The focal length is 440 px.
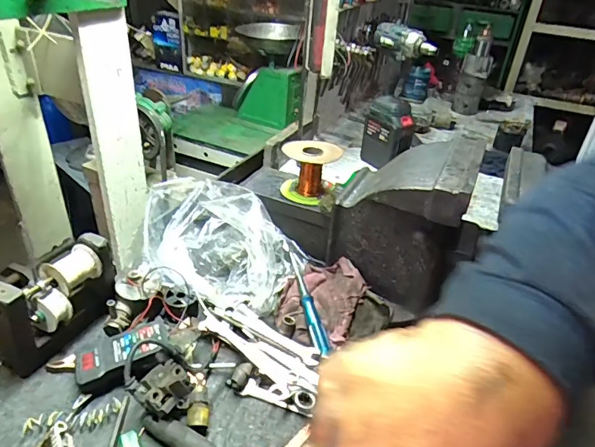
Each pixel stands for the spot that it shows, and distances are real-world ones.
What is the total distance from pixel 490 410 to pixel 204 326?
53.4 cm

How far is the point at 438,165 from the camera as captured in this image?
2.078 ft

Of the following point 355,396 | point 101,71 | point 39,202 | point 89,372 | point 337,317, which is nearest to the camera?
point 355,396

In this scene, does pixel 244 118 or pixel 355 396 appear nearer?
pixel 355 396

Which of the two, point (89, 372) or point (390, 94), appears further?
point (390, 94)

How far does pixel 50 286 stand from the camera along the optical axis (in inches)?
23.12

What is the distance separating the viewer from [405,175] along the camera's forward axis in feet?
2.041

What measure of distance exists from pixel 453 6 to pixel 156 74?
1.515m

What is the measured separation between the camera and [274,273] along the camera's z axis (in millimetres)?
711

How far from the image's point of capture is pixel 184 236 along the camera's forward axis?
0.768 m

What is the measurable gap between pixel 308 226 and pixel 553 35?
75.20 inches

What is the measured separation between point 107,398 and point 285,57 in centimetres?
111.2

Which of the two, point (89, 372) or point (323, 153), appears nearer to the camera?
point (89, 372)

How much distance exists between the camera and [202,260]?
0.791 m

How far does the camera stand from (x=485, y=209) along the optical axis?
1022mm

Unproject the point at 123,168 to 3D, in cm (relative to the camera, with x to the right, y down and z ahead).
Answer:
(-34.8, -10.9, 88.3)

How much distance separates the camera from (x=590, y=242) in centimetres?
22.6

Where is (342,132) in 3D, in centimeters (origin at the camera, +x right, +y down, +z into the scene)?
(13.6, -27.6, 134.0)

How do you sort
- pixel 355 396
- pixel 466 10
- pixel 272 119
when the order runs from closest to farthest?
pixel 355 396, pixel 272 119, pixel 466 10

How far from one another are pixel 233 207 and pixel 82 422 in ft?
1.267

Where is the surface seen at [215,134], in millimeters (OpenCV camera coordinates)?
(-266, -288, 1434)

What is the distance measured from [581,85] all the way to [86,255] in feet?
7.597

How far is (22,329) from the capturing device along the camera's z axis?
0.544 meters
